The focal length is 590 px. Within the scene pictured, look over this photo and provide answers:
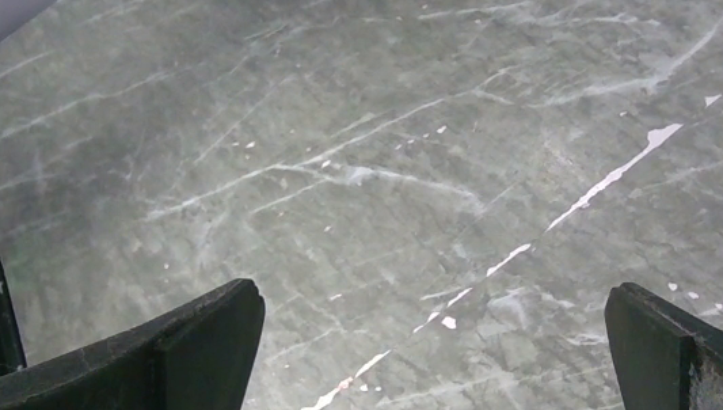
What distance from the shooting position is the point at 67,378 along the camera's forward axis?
9.1 centimetres

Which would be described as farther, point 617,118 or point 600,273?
point 617,118

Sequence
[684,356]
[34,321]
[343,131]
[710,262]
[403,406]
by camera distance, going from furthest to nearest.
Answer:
1. [34,321]
2. [343,131]
3. [403,406]
4. [710,262]
5. [684,356]

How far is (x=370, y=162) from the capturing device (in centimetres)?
39.6

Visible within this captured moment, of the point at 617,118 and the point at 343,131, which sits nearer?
the point at 617,118

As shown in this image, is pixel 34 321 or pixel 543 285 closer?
pixel 543 285

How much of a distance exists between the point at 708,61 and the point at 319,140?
0.845ft

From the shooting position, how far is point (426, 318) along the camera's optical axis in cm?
33.4

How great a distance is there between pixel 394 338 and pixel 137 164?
0.262 metres

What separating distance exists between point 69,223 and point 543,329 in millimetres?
368

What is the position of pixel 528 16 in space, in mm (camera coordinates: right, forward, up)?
(115, 396, 129)

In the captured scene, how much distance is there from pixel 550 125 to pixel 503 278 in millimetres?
102

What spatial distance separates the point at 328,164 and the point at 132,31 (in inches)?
10.50

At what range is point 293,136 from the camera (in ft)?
1.421

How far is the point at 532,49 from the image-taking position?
38.3 centimetres

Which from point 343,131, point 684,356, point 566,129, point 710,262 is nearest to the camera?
point 684,356

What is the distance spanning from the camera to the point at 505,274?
0.325 m

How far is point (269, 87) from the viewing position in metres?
0.464

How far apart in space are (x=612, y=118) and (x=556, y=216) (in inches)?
2.81

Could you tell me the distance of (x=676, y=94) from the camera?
0.328m

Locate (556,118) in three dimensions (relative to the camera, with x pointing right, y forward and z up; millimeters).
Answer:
(122, 354, 54)

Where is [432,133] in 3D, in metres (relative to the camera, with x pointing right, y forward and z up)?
(0.047, 0.386, 0.047)

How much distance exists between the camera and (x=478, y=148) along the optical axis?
36.7 centimetres
